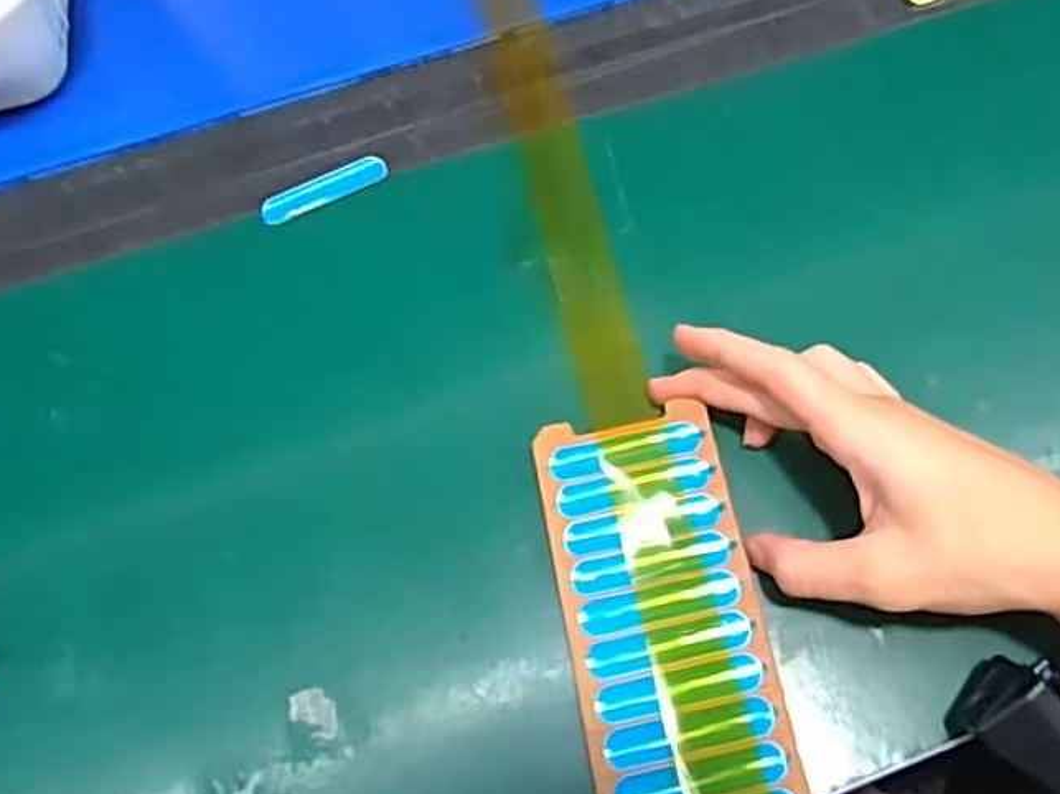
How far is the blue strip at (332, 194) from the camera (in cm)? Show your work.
Endpoints: (260, 218), (386, 164)
Actual size ≈ 6.8 cm
Apparent size = √((386 - 260)² + (218 - 164)²) = 137 px
Focal length ≈ 950 px
Distance = focal length · actual size / apparent size = 950 · 6.8 / 137 = 47.2 cm
